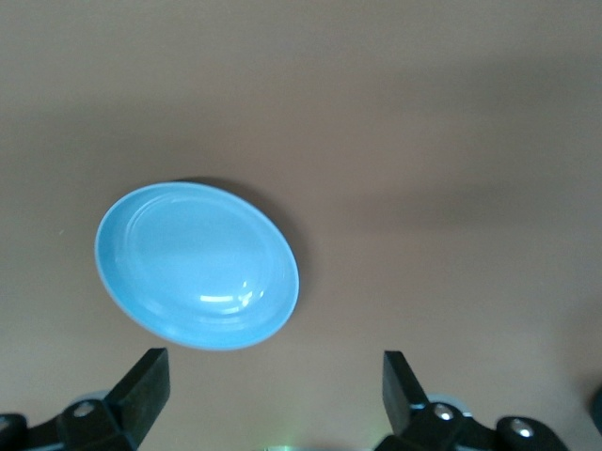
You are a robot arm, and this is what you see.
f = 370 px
**Question:** Width across the blue plate at (193, 262), please.
**Answer:** approx. 20.1 cm

